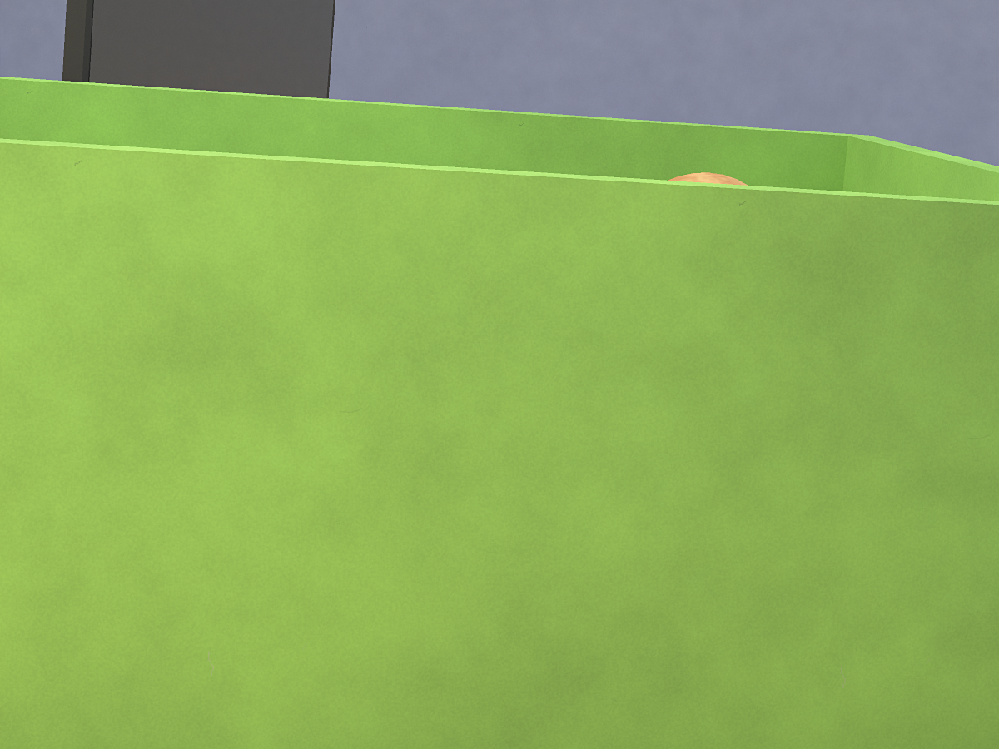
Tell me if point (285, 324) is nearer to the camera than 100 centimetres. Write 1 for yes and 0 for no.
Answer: 1
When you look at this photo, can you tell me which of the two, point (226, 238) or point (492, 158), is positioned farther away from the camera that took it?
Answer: point (492, 158)
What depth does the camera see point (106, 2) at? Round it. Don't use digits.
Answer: one hundred nine centimetres
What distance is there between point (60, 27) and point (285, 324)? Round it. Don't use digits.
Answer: four hundred thirty-two centimetres
